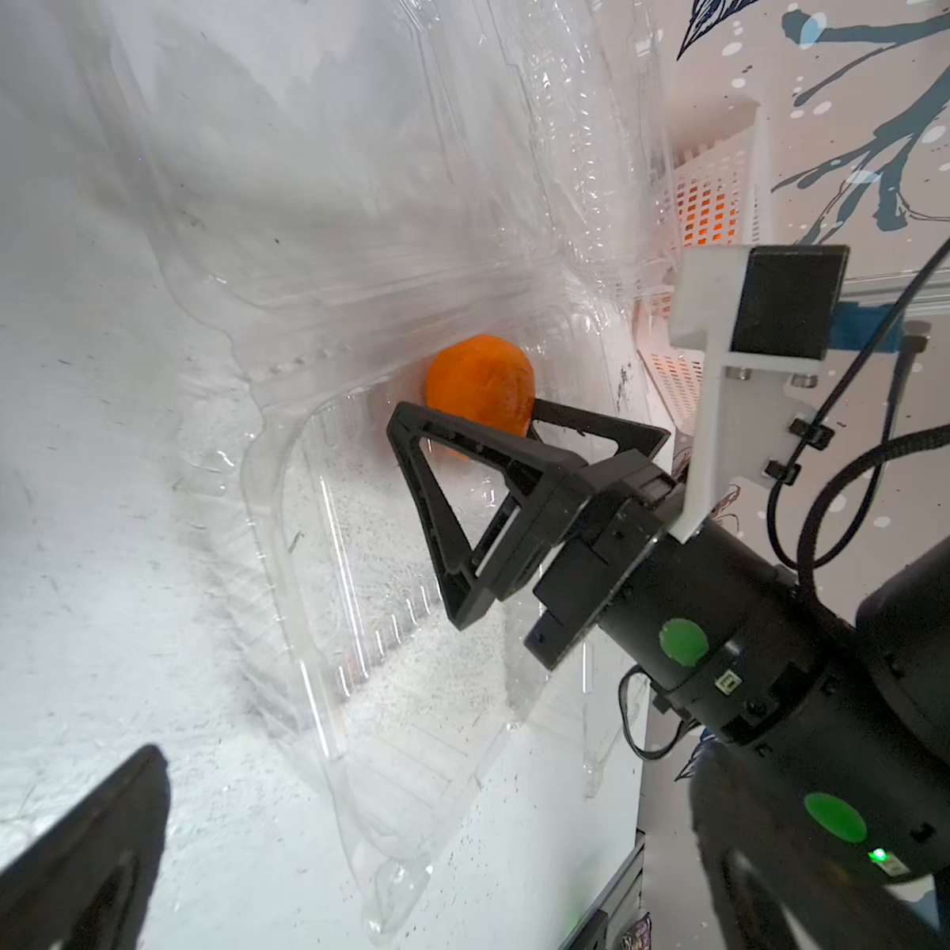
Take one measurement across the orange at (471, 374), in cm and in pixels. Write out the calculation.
Physical size ~ 5.3 cm
Edges: (433, 362), (535, 395)
Apparent size = sqrt((535 - 433)**2 + (395 - 362)**2) = 107 px
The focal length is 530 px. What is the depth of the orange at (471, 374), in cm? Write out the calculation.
Distance = focal length * physical size / apparent size = 530 * 5.3 / 107 = 26.3 cm
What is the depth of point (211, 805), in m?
0.177
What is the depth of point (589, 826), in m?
0.526
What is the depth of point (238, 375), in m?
0.177
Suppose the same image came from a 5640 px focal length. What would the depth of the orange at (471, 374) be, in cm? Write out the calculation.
Distance = focal length * physical size / apparent size = 5640 * 5.3 / 107 = 279.4 cm
